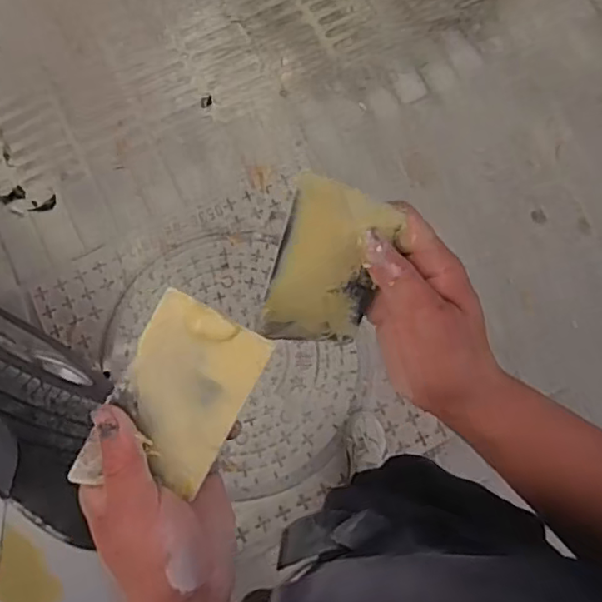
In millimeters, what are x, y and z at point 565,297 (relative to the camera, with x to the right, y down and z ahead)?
(667, -12, 1489)

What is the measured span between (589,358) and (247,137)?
1068 millimetres

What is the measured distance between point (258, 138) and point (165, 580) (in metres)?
1.429

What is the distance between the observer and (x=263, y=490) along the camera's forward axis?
1.465m

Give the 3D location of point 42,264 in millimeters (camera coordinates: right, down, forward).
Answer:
(-700, -102, 1555)

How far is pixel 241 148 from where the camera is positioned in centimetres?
161.6

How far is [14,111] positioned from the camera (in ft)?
5.344

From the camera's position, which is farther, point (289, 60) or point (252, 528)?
point (289, 60)

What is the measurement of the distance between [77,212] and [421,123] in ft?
3.265

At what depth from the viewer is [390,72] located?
165.6cm

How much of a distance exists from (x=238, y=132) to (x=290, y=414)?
0.787 metres

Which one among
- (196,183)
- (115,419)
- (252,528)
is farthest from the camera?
(196,183)

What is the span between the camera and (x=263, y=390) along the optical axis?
149.5cm

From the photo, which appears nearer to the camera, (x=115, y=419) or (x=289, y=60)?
(x=115, y=419)

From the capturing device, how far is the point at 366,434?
4.663ft

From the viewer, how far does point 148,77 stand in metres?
1.659

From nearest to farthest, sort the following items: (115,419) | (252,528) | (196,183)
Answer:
(115,419)
(252,528)
(196,183)

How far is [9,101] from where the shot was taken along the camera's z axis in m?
1.634

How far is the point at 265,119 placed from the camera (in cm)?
163.6

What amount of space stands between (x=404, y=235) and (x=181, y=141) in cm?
137.8

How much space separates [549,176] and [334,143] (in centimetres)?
59.1

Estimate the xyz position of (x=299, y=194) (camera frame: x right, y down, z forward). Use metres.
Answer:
(-0.001, -0.063, 0.337)

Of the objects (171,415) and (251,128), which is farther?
(251,128)
